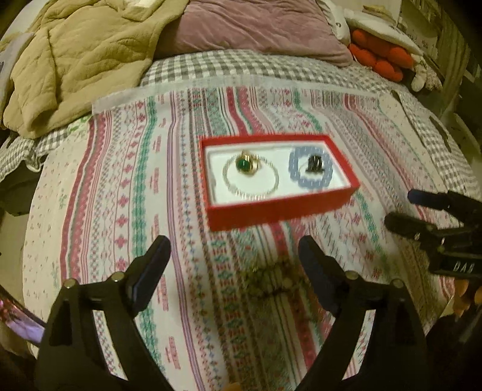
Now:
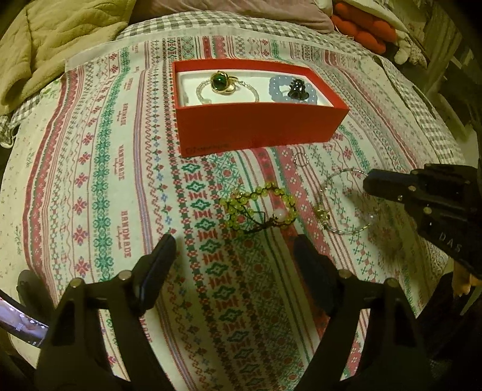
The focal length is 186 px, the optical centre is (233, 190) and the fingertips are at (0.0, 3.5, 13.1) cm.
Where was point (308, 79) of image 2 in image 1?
[326, 147]
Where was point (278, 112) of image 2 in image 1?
[294, 202]
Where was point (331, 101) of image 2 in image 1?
[345, 174]
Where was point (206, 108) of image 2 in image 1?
[232, 208]
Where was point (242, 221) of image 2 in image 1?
[256, 290]
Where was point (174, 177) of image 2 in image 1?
[204, 251]
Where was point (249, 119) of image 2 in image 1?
[268, 209]
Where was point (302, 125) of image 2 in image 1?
[316, 205]
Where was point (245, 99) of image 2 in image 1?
[266, 182]
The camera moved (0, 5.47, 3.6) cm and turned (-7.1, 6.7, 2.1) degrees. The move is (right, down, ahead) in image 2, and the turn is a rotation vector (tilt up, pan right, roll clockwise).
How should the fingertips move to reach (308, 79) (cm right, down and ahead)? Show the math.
Same point in image 1: (326, 147)
Lens distortion: too large to triangulate
Estimated depth ≈ 20.5 cm
Right of the camera ≈ 10.2 cm
Down from the camera ≈ -15.0 cm
Offset = (right, down, depth) - fingertips = (10.2, -15.0, 20.5) - (0.0, 3.5, 13.1) = (10.2, -18.5, 7.4) cm
Is that point where the fingertips would close? no
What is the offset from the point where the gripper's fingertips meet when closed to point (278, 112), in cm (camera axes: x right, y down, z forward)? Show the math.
Same point in image 1: (294, 202)
Lens distortion: too large to triangulate
Estimated depth ≈ 14.6 cm
Right of the camera ≈ 3.9 cm
Down from the camera ≈ -6.7 cm
Offset = (right, down, depth) - fingertips = (3.9, -6.7, 14.6) - (0.0, 3.5, 13.1) = (3.9, -10.2, 1.5) cm
Is that point where the fingertips would close? no
